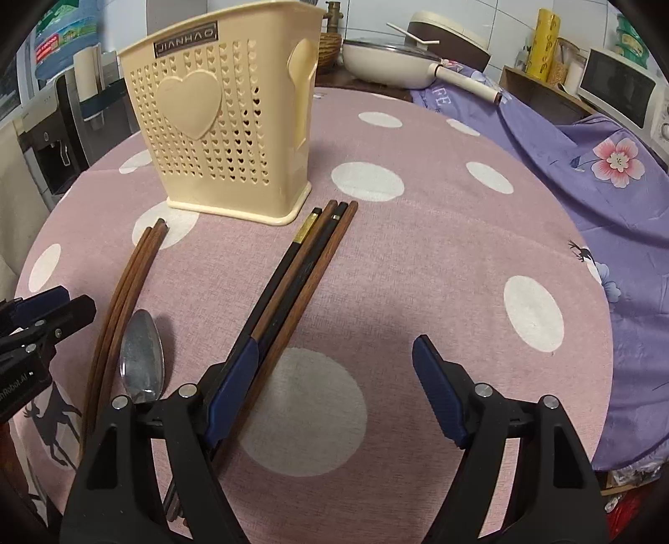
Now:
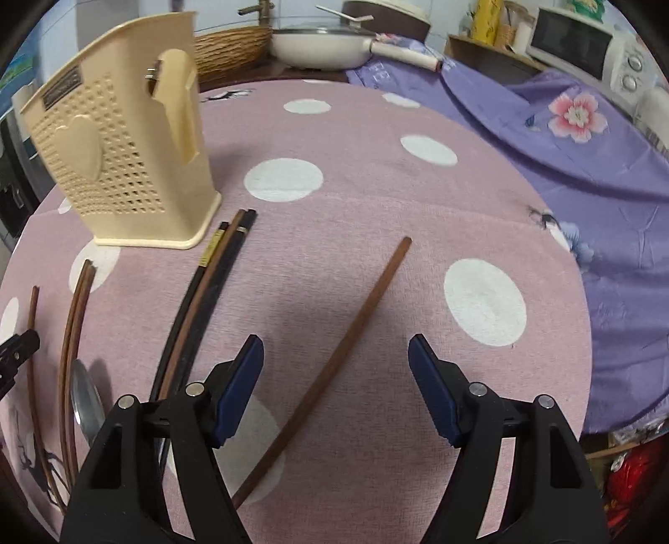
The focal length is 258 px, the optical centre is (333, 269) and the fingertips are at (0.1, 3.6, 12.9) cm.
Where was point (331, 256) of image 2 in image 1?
[415, 254]
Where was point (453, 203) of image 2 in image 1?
[510, 227]
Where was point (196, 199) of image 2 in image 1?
[295, 182]
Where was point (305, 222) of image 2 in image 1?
[392, 222]
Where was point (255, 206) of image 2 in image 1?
[345, 200]
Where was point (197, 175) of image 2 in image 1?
[302, 159]
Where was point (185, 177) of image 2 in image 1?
[293, 158]
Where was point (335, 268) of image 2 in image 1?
[419, 264]
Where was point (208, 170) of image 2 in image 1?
[307, 158]
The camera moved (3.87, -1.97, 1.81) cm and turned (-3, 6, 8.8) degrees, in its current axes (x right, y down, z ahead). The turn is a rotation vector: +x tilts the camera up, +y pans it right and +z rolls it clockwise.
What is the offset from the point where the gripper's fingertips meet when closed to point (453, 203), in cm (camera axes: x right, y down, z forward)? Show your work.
Match in image 1: (510, 227)
Lens distortion: too large to triangulate
Depth ≈ 21.2 cm
Right of the camera ≈ 11.0 cm
Down from the camera ≈ -6.1 cm
From the fingertips = (right, down, depth) − fingertips = (11.0, -6.1, 21.2) − (0.1, 3.6, 12.9) = (10.9, -9.7, 8.3) cm
Is that point where the fingertips would close? no
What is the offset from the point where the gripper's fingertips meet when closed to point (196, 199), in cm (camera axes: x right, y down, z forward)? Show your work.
Match in image 1: (295, 182)
Lens distortion: too large to triangulate
Depth ≈ 15.7 cm
Right of the camera ≈ -9.6 cm
Down from the camera ≈ -4.9 cm
From the fingertips = (right, down, depth) − fingertips = (-9.6, -4.9, 15.7) − (0.1, 3.6, 12.9) = (-9.7, -8.5, 2.8) cm
Is that point where the fingertips would close? no
